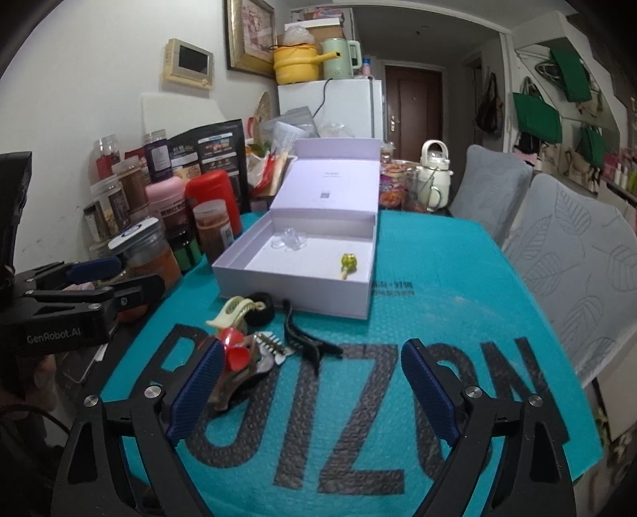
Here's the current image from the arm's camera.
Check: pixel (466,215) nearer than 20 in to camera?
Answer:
Nope
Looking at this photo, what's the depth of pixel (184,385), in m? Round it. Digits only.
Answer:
0.07
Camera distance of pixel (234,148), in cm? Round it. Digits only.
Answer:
53
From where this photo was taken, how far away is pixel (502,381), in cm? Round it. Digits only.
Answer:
20
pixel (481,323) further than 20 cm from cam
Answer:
Yep
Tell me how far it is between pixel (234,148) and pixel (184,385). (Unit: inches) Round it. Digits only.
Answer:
23
